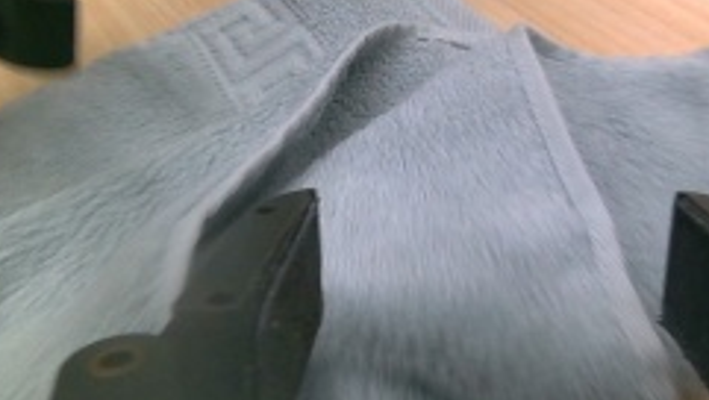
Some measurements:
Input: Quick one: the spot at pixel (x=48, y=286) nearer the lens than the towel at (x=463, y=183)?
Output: No
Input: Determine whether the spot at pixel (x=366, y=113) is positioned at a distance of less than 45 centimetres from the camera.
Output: Yes
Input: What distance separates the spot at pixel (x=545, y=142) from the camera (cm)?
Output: 17.3 centimetres
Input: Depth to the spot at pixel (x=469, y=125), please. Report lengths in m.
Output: 0.190 metres
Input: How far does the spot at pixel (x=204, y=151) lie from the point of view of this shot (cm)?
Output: 24.5 centimetres
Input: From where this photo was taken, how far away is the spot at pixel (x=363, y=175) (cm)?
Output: 20.0 centimetres
